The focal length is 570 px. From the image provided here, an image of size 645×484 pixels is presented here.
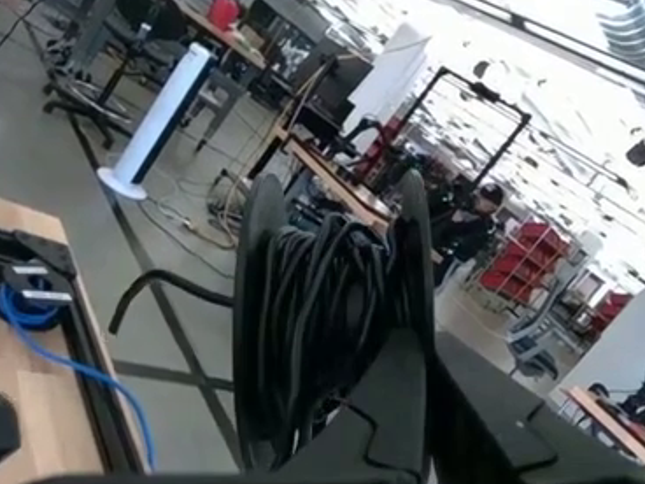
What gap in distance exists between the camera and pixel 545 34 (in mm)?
4015

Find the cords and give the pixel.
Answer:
(325, 328)

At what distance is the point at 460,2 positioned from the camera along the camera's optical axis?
14.588 feet

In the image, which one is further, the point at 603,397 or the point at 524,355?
the point at 524,355

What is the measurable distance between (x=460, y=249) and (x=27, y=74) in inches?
122.65

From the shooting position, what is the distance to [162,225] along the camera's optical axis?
3253 mm

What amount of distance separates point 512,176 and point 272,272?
496.5 cm

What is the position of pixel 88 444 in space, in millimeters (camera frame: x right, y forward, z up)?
(-194, 480, -169)

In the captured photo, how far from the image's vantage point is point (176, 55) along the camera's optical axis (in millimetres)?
3646

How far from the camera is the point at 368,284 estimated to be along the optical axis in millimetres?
118

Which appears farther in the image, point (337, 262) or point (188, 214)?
point (188, 214)

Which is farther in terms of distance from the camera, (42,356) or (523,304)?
(523,304)

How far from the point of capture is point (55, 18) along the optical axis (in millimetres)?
4136

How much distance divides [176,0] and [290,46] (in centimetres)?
104.2

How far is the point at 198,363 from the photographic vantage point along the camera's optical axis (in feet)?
7.461

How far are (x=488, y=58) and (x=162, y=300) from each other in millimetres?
3449

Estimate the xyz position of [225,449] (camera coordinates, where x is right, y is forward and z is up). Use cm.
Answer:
(-32.3, 191.0, -69.9)

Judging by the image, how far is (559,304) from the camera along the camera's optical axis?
15.109ft
